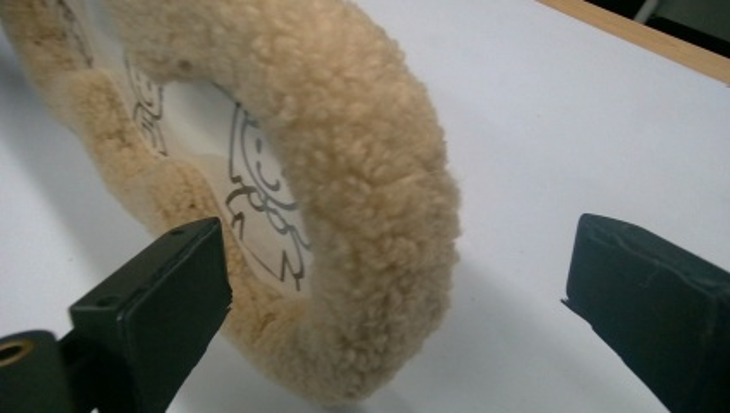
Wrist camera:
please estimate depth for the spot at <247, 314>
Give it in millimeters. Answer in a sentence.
Along the camera's viewing axis, the spot at <247, 314> is 132 mm out.
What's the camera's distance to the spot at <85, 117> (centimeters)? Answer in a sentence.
The camera is separated from the spot at <85, 117> by 17.2 cm.
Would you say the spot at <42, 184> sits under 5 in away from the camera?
nope
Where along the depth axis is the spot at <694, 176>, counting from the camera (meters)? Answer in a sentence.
The depth of the spot at <694, 176> is 0.233 m.
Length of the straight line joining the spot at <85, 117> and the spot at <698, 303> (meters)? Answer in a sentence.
Between the spot at <85, 117> and the spot at <698, 303>, the distance is 0.222 m.
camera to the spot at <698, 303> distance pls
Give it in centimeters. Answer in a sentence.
The spot at <698, 303> sits 6.0 cm from the camera.
